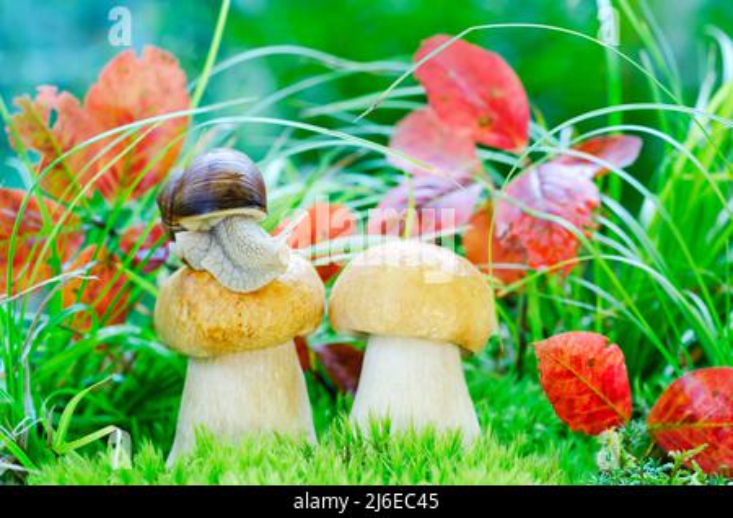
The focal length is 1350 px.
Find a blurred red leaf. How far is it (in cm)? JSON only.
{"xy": [105, 114], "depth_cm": 50.6}
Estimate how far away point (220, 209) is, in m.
0.43
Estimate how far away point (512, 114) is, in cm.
50.5
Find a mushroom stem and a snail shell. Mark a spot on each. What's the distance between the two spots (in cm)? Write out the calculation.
Mushroom stem: at (245, 398), depth ≈ 46.2 cm
Snail shell: at (212, 193), depth ≈ 42.6 cm
Gap across the image ≈ 6.9 cm
Depth gap = 46.2 - 42.6 = 3.6 cm
Straight-line distance = √(gap across the image² + depth gap²) = √(6.9² + 3.6²) = 7.8 cm
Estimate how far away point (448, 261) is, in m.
0.45
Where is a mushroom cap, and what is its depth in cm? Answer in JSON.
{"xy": [237, 313], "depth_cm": 44.1}
